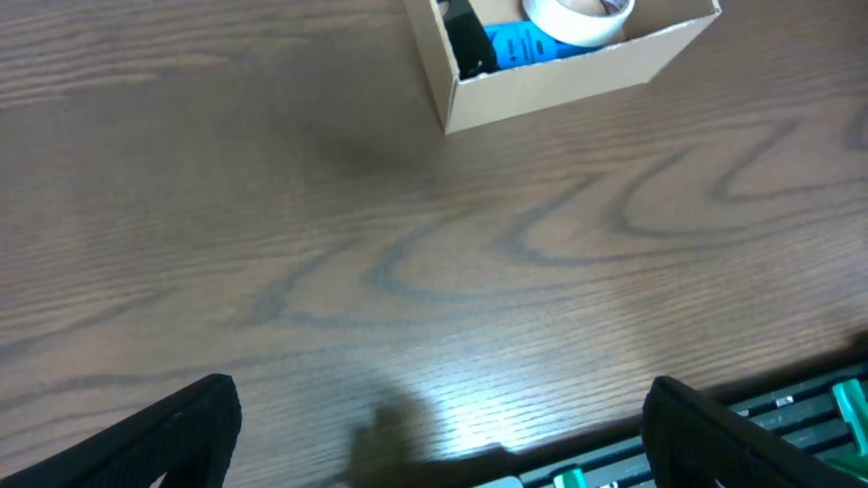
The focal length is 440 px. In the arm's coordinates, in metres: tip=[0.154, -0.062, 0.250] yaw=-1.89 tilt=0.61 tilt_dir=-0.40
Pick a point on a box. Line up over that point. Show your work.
Box: at (498, 95)
Spot straight below the gripper: (417, 334)
Gap right in the image ≈ 0.053 m
Gap up in the image ≈ 0.169 m
Image right, in the arm's axes = (cos(yaw), sin(yaw)) = (cos(-1.89), sin(-1.89)) = (-0.314, -0.949)
Image up, in the arm's axes = (-sin(yaw), cos(yaw)) = (0.949, -0.314)
Move = gap right × image right + gap up × image up = 0.053 × (-0.314, -0.949) + 0.169 × (0.949, -0.314) = (0.144, -0.103) m
Target = tip + move = (0.154, -0.062) + (0.144, -0.103) = (0.298, -0.165) m
Distance to move = √(0.144² + (-0.103)²) = 0.177 m
Lined up to begin with (within 0.02 m)? 0.177 ≥ 0.02, so no
